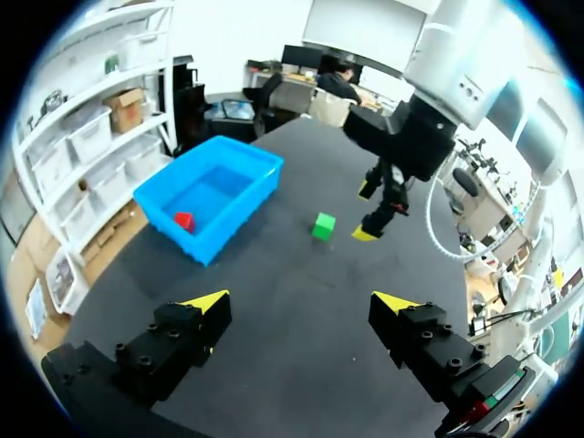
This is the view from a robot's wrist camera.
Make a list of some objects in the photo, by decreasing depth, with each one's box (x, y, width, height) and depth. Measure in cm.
1. black office chair: [222, 72, 62, 66], 193.2 cm
2. white plastic bin: [127, 135, 36, 47], 98.1 cm
3. blue plastic bin: [134, 136, 150, 130], 37.1 cm
4. green cube: [312, 213, 24, 28], 31.8 cm
5. red cube: [174, 212, 21, 21], 25.5 cm

